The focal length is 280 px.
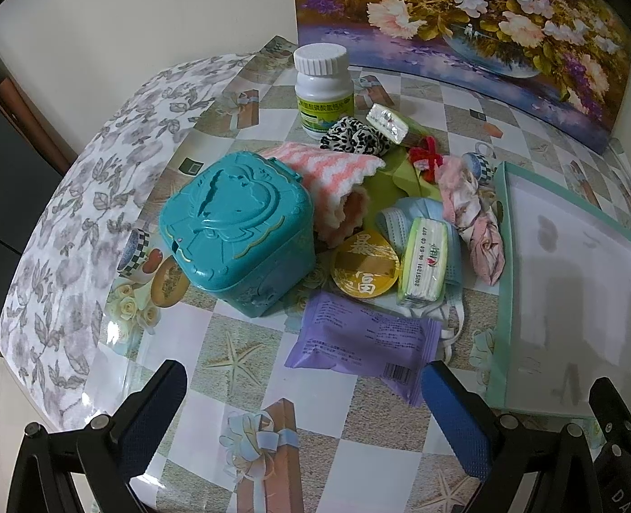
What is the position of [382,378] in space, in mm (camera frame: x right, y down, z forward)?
(47, 83, 173)

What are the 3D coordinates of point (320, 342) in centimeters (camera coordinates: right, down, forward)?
(0.4, 6.1, 19.0)

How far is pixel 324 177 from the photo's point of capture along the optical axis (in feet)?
0.62

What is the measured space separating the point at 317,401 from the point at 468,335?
0.13 metres

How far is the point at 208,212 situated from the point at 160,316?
0.13 meters

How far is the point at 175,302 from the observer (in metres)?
0.23

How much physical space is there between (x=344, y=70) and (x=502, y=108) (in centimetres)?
29.0

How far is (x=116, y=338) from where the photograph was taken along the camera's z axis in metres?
0.22

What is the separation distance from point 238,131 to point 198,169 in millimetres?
74

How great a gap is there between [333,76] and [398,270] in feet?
0.60

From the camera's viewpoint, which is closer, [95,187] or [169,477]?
[169,477]

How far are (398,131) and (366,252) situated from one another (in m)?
0.12

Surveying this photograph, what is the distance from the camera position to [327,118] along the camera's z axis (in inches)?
10.13

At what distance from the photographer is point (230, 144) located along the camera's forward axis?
309mm

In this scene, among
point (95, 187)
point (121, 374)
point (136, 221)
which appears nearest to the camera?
point (121, 374)

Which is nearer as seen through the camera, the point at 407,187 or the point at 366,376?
the point at 366,376

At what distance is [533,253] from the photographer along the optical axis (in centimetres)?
21.6

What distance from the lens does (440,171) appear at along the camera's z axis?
0.23 meters

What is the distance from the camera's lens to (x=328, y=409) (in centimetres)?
18.3

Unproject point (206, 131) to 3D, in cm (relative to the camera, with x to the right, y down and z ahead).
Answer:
(-13.5, -16.2, 30.8)

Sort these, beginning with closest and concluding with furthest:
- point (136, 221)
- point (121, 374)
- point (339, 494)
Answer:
point (339, 494) → point (121, 374) → point (136, 221)

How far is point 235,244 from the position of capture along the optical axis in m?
0.15

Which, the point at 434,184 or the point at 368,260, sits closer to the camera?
the point at 368,260
